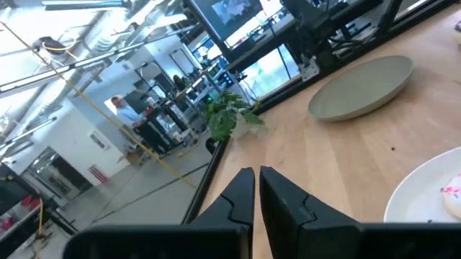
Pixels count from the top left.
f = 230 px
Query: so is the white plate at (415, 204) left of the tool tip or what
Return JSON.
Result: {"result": false}
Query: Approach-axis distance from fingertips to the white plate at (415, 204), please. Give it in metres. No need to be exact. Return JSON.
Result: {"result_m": 0.09}
